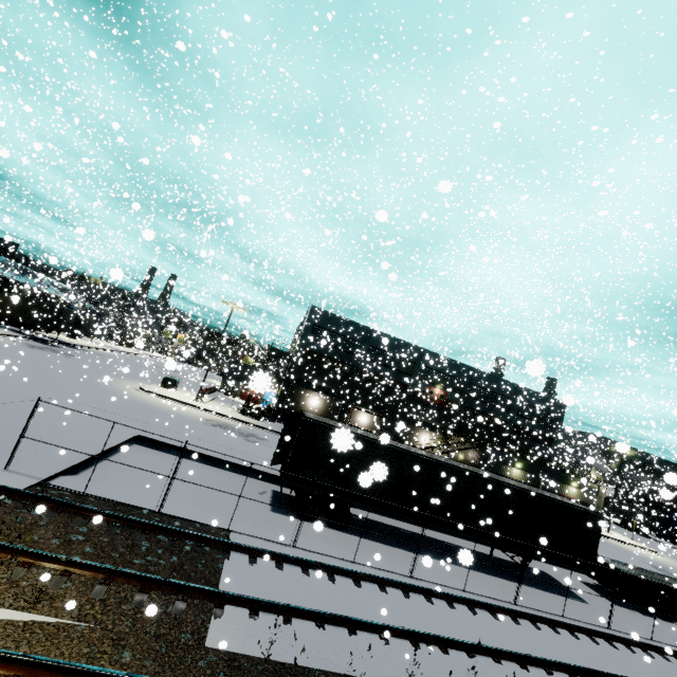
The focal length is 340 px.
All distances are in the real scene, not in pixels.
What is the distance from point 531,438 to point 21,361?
58421 millimetres

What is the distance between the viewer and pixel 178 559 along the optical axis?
791cm

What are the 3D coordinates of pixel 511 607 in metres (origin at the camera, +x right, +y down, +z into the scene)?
(5.84, 9.10, 11.44)

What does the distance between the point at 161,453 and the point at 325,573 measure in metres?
10.6

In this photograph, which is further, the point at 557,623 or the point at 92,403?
the point at 92,403

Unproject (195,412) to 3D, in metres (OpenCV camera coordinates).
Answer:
(-12.00, 6.16, 28.34)

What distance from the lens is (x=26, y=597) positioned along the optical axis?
570cm

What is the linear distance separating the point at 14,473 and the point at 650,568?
4267 cm

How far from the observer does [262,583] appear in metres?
8.07

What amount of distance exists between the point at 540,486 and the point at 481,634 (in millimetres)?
37890

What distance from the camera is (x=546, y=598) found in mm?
14594

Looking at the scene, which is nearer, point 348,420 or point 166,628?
point 166,628

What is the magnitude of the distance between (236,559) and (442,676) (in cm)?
527

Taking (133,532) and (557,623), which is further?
(557,623)

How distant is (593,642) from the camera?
10883 millimetres

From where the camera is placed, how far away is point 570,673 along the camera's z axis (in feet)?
28.2

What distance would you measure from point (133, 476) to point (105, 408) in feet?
30.8

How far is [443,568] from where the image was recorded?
45.9 ft

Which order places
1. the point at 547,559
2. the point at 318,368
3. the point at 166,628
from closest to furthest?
1. the point at 166,628
2. the point at 547,559
3. the point at 318,368

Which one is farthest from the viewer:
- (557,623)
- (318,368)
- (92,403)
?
(318,368)

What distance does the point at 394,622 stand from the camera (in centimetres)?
829

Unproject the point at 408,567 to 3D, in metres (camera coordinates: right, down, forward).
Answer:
(2.53, 8.24, 12.18)

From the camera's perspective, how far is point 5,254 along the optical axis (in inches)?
1850
